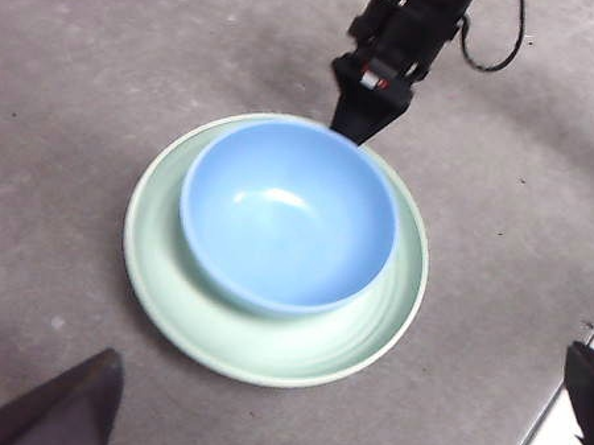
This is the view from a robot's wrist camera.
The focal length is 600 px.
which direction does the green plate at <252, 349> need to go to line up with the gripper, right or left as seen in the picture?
Right
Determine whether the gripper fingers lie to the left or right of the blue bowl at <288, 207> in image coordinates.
Right
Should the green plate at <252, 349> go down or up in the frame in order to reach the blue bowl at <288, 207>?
Up
